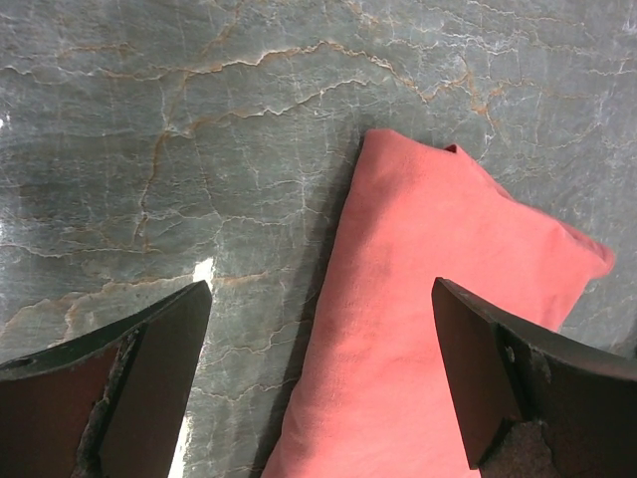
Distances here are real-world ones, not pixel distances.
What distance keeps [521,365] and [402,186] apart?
0.114 meters

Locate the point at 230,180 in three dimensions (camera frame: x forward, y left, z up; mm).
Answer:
(169, 41, 26)

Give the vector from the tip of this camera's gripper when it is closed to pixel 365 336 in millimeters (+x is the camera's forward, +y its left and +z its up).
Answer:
(39, -22, -28)

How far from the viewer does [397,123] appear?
0.209m

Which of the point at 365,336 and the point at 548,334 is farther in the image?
the point at 365,336

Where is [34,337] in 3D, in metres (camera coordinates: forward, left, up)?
(0.145, 0.109, -0.036)

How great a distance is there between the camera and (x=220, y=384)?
0.637 feet

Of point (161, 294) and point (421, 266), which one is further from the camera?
point (421, 266)

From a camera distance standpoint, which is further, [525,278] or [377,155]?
[525,278]

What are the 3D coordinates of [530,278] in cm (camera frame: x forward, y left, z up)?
(25.2, -13.4, -2.5)

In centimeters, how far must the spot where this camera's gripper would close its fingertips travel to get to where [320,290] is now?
6.3

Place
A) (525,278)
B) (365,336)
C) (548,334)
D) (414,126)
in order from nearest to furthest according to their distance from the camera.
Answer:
(548,334) < (365,336) < (414,126) < (525,278)

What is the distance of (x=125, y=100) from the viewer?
140 millimetres

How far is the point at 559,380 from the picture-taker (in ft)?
0.224

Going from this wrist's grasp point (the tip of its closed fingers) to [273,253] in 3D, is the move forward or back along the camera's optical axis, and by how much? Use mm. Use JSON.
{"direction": "forward", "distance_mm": 41}

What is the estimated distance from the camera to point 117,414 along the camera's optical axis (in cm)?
8.4

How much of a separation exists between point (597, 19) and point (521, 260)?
0.193 meters

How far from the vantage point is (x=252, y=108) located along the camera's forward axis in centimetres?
16.5

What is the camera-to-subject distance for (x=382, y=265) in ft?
0.615

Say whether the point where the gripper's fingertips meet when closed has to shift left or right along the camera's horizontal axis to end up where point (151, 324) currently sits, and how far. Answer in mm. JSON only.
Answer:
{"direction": "left", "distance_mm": 43}

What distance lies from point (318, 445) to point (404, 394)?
0.172ft

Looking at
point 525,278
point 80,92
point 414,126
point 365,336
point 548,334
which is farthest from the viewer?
point 525,278

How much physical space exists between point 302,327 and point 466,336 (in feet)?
0.373

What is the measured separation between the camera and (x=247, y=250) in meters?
0.182

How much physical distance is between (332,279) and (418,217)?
0.169 feet

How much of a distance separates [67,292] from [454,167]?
176 millimetres

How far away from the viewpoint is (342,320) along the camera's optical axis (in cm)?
18.4
